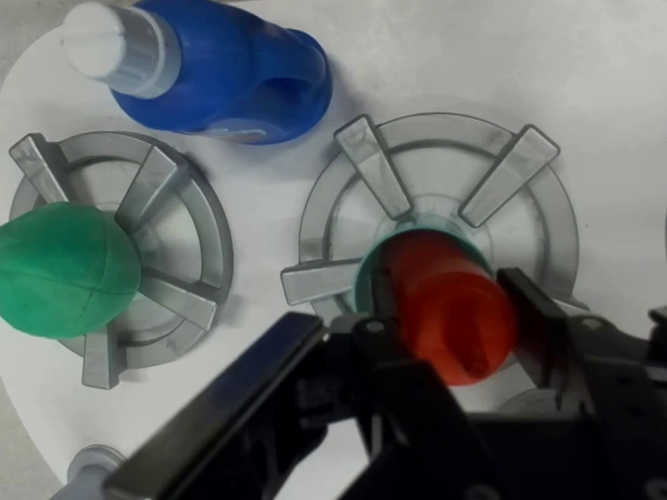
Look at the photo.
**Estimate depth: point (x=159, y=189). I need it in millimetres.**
about 257 mm

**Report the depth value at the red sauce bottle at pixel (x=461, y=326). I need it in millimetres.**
about 140 mm

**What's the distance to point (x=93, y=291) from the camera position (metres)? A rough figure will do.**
about 0.23 m

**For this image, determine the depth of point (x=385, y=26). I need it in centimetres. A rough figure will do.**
about 25 cm

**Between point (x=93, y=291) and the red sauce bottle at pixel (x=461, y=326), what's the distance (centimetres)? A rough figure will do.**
about 16 cm

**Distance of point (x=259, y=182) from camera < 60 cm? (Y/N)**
Y

